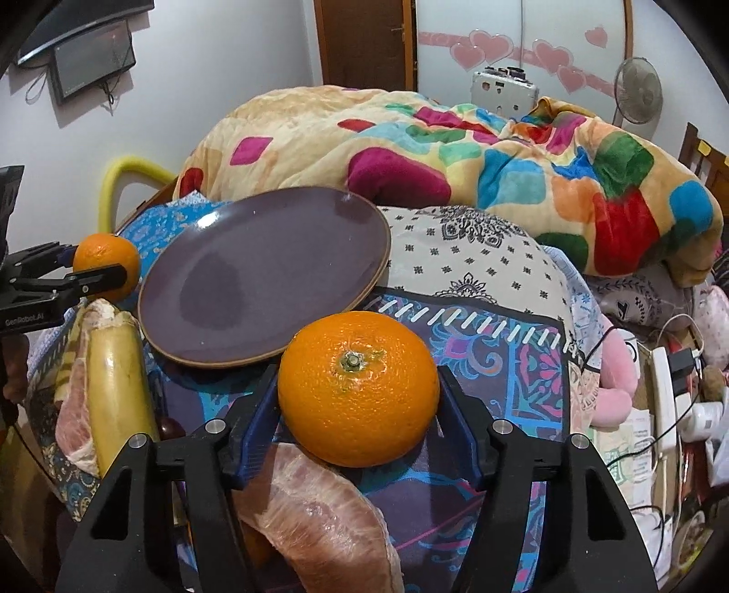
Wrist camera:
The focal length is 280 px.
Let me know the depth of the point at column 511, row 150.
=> 40.8 centimeters
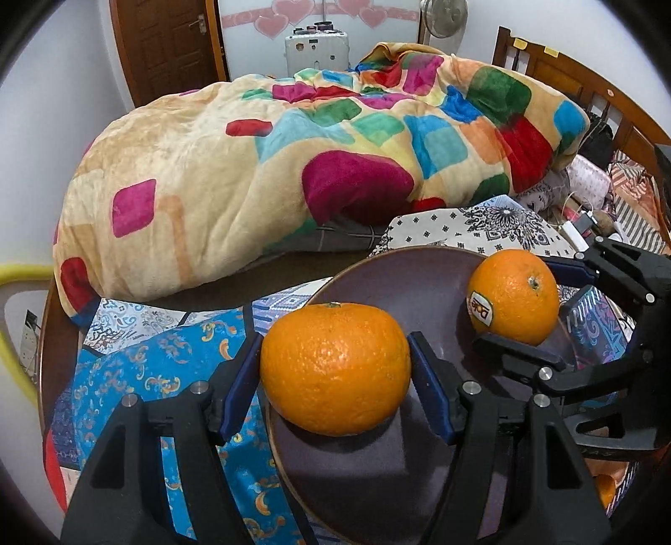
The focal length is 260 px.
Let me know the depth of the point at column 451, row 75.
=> 46.9 centimeters
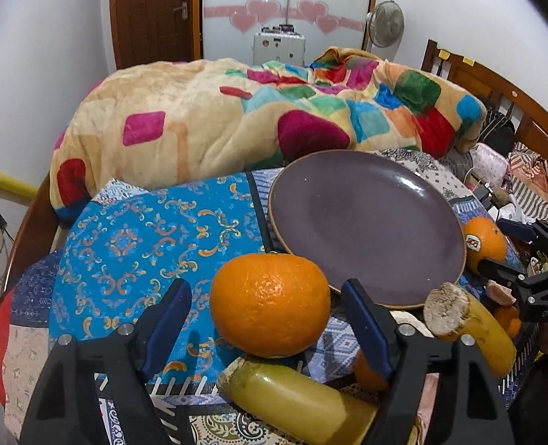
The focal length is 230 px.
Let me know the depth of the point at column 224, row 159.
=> 38.4 centimeters
